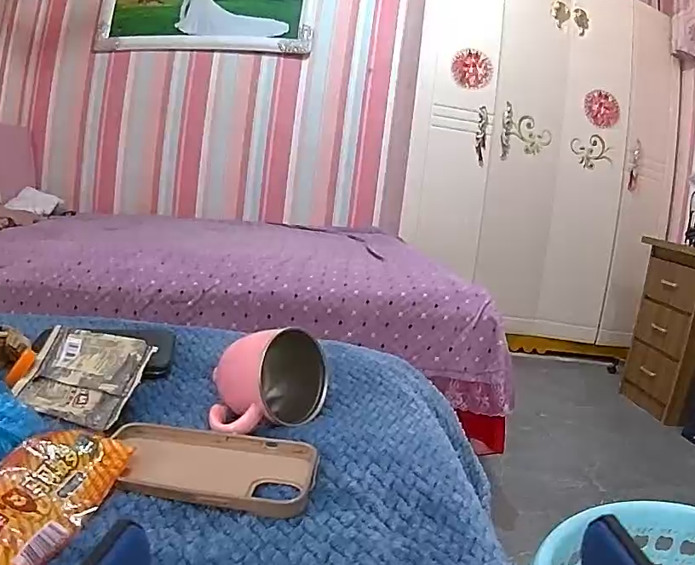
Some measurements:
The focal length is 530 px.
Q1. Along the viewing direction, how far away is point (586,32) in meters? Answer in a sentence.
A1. That's 2.44 m.

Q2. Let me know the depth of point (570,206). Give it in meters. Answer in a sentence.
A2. I'd say 2.57 m.

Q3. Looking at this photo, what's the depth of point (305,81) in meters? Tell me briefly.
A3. About 2.95 m from the camera.

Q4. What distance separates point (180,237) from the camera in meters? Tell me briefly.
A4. Maybe 1.79 m.

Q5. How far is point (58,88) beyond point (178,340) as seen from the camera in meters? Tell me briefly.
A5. Close to 2.25 m.

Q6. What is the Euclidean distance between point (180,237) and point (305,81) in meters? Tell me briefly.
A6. Somewhere around 1.59 m.

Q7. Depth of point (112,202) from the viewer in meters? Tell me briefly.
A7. 2.96 m.

